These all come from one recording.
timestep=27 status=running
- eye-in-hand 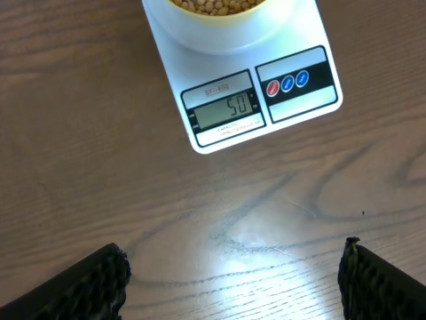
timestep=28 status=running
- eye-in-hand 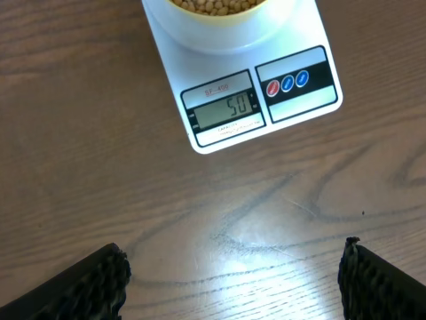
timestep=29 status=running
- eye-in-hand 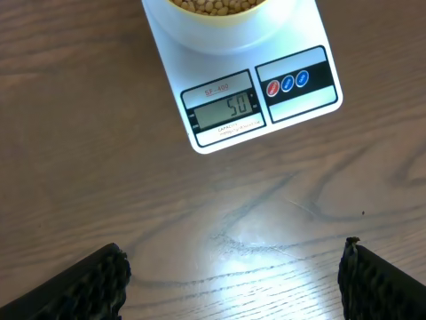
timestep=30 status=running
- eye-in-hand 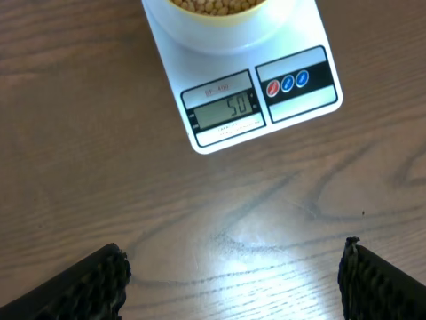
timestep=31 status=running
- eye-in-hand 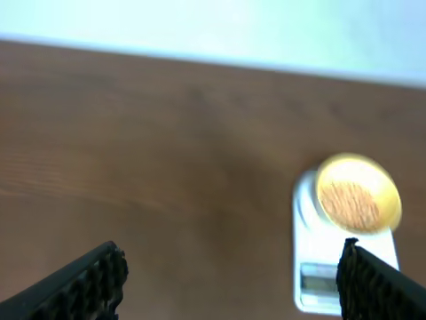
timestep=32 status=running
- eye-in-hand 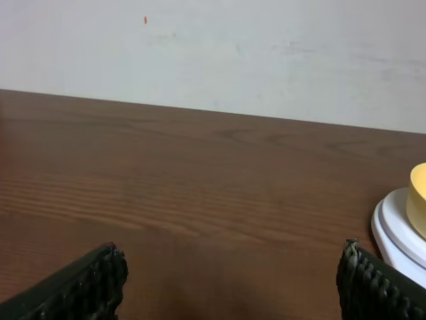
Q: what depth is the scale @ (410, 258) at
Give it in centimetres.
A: 26.9 centimetres
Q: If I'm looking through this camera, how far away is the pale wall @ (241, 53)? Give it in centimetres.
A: 55.0 centimetres
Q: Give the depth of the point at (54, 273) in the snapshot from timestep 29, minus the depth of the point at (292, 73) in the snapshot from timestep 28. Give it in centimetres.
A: 4.0 centimetres
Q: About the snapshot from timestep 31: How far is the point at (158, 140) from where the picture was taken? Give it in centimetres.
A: 52.6 centimetres
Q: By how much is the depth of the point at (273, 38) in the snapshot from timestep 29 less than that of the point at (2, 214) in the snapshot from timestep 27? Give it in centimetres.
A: 4.5 centimetres
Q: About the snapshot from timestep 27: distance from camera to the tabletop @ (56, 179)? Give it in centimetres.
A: 30.1 centimetres
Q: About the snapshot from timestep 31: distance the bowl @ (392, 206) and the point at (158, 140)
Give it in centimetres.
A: 39.0 centimetres
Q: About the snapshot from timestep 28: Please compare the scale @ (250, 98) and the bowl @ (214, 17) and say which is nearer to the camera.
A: The bowl
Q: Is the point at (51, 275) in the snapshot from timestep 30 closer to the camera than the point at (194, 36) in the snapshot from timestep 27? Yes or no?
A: No
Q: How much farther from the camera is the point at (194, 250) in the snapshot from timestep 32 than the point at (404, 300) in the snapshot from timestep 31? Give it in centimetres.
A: 24.3 centimetres
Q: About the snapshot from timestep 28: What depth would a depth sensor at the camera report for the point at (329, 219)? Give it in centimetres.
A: 28.4 centimetres
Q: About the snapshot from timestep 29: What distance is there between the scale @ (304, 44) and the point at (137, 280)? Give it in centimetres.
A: 28.2 centimetres
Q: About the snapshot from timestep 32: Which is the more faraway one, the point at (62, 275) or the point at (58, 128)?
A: The point at (58, 128)
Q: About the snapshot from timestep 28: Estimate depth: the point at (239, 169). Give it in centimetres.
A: 28.9 centimetres
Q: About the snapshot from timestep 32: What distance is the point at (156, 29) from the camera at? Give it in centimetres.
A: 54.9 centimetres
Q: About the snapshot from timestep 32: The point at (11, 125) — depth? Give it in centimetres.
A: 52.4 centimetres
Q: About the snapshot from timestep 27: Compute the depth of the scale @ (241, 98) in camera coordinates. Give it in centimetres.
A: 26.9 centimetres
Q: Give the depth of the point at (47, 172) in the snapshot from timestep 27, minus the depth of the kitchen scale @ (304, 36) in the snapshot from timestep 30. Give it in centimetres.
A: 4.2 centimetres
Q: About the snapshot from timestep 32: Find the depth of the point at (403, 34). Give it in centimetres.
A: 48.9 centimetres
